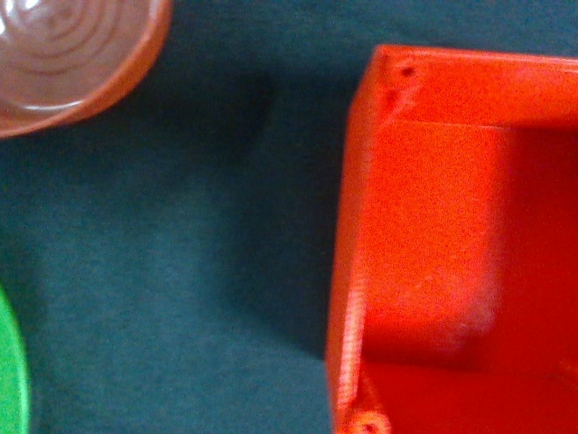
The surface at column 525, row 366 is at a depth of 0.211m.
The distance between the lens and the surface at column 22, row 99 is 0.216m.
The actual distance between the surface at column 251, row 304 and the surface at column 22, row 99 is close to 0.120m.
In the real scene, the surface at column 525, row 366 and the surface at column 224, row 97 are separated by 0.155m, point to point.
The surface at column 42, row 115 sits 0.214m from the camera.
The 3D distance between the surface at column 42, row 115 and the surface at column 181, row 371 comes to 0.113m.
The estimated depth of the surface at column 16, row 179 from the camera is 0.218m.
